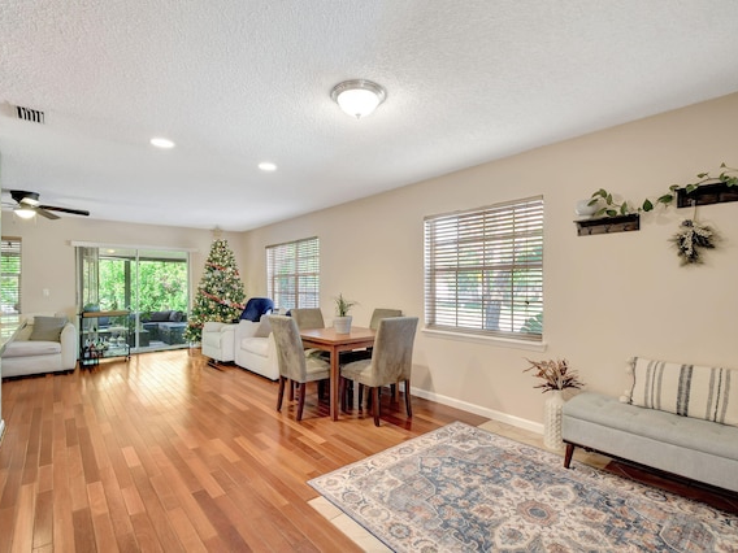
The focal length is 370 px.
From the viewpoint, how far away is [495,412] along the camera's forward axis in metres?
3.57

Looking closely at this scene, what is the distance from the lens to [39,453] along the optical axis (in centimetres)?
295

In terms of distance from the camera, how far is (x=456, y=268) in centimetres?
401

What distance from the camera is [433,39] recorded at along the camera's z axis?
1829mm

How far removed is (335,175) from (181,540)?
3.35 metres

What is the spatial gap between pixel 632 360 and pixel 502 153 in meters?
2.02

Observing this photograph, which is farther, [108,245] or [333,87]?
[108,245]

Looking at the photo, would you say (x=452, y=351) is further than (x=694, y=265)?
Yes

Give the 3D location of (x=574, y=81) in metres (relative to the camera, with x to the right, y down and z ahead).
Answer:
(1.23, -1.16, 2.19)

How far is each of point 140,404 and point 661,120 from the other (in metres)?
5.42

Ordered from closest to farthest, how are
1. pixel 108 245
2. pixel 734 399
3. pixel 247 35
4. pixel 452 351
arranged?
pixel 247 35 → pixel 734 399 → pixel 452 351 → pixel 108 245

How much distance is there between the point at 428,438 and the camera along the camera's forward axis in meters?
3.17

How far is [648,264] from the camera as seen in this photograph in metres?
2.68

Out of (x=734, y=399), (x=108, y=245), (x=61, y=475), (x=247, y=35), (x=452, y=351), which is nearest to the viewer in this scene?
(x=247, y=35)

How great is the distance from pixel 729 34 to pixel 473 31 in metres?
1.25

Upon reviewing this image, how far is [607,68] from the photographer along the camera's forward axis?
80.9 inches

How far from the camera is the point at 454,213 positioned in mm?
3987

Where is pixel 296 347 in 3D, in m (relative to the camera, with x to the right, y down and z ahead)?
(-0.69, 0.68, 3.60)

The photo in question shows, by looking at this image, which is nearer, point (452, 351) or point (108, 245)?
point (452, 351)

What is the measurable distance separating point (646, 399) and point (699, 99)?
2.03 meters

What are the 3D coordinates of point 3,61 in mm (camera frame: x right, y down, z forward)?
(-1943, -1144, 2018)

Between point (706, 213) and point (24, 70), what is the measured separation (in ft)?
13.9

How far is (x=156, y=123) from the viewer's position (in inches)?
110
